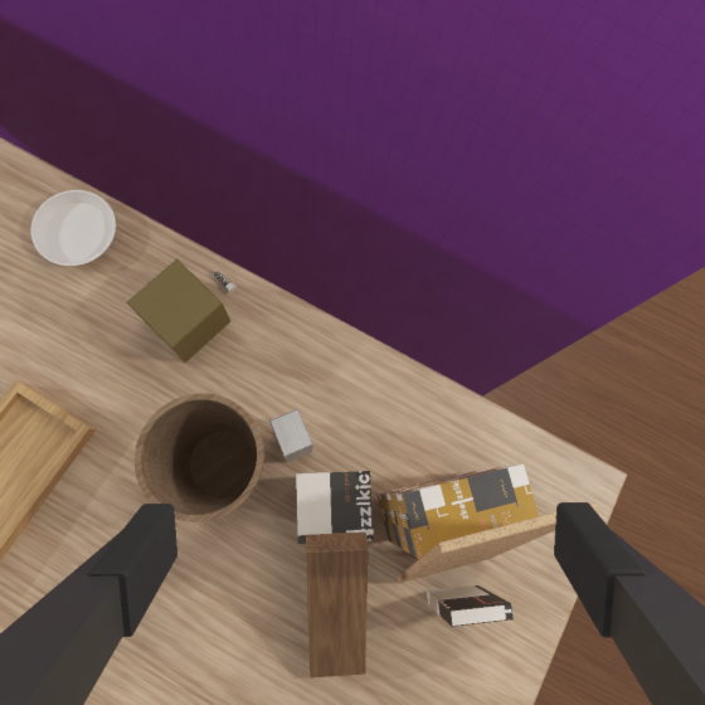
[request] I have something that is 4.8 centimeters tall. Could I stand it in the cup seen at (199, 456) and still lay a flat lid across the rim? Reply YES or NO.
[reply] YES
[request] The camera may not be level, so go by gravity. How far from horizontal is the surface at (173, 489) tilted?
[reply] 84 degrees
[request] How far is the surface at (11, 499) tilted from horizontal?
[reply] 0 degrees
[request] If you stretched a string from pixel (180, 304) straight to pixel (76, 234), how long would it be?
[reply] 14.6 centimeters
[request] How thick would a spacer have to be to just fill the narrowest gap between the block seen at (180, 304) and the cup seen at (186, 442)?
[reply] 5.6 centimeters
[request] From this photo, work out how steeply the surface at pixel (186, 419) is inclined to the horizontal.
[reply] 84 degrees
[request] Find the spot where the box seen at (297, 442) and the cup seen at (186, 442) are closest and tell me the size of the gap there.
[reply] 1.1 centimeters
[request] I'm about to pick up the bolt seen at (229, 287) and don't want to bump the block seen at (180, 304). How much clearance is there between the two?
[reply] 1.5 centimeters
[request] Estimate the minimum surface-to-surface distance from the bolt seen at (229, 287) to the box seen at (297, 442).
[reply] 13.1 centimeters
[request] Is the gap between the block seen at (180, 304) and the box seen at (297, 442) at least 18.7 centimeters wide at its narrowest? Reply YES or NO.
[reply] NO
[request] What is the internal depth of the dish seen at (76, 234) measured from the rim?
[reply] 1.0 centimeters
